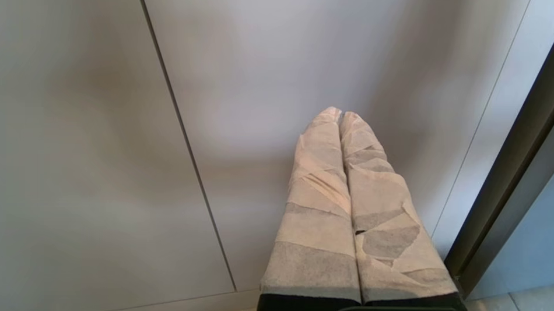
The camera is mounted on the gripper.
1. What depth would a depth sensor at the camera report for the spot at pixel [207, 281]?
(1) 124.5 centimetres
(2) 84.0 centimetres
2
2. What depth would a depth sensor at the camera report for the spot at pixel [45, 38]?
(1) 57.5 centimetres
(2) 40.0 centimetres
2
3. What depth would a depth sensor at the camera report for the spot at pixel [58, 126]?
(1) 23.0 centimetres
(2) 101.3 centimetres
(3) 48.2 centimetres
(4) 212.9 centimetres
3
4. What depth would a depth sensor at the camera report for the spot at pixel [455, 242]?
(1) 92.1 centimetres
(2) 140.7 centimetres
1
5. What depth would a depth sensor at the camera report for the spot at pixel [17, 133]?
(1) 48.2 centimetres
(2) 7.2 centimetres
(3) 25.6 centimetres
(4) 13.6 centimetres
1
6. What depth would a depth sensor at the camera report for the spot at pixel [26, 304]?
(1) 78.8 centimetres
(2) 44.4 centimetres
1
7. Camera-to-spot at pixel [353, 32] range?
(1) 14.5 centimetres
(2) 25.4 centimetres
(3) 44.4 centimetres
3
